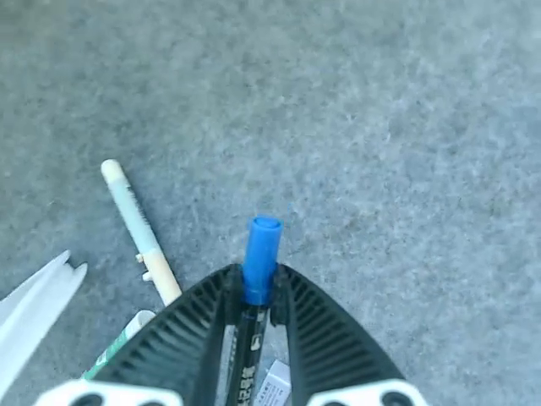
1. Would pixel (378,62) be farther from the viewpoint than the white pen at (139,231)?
No
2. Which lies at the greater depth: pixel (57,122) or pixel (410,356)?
Pixel (57,122)
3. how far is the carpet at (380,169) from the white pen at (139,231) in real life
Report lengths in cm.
15 cm
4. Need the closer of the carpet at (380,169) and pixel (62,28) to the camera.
The carpet at (380,169)
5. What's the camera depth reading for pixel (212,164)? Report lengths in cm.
23 cm
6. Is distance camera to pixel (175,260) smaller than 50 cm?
Yes
